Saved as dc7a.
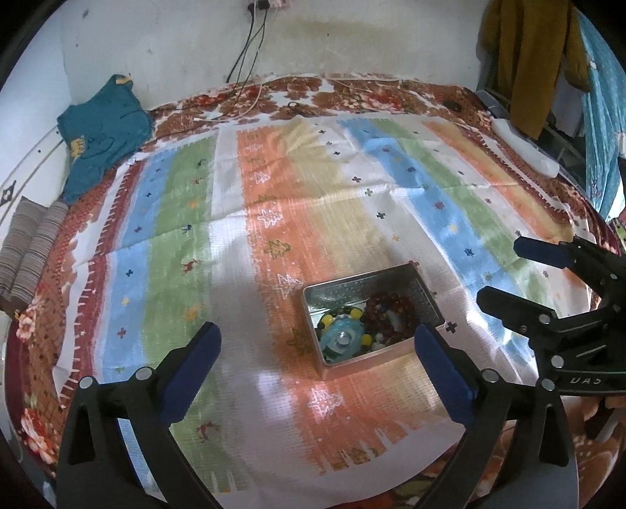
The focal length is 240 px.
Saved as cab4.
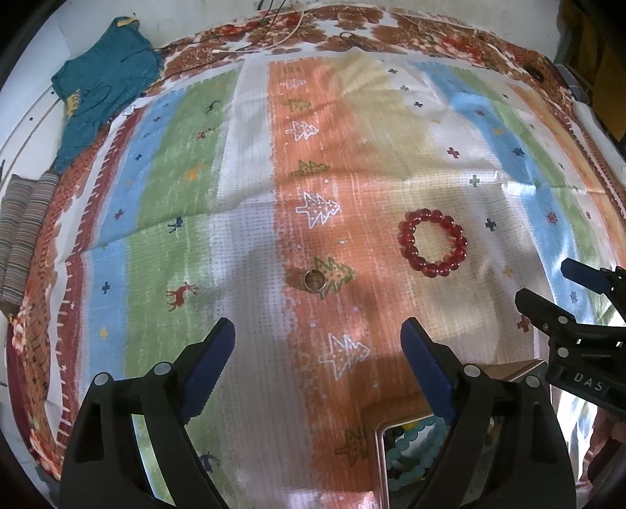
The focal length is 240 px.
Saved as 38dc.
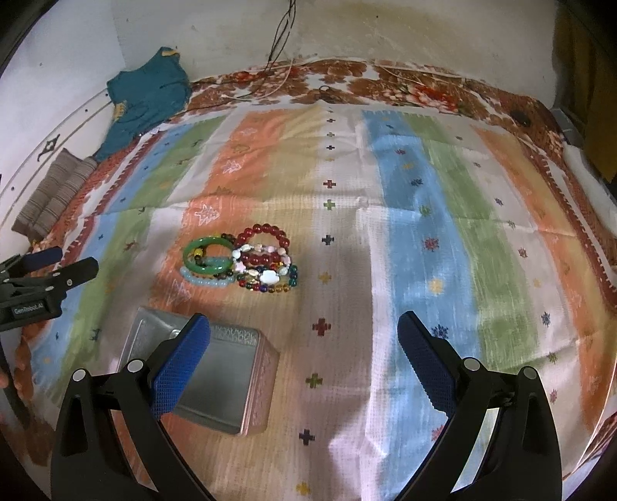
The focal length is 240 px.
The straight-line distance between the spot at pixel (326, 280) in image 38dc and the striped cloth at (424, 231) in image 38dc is 15.2 cm.
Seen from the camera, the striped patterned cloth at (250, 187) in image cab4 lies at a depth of 24.5 cm.
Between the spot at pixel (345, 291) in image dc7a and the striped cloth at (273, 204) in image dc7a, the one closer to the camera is the spot at pixel (345, 291) in image dc7a.
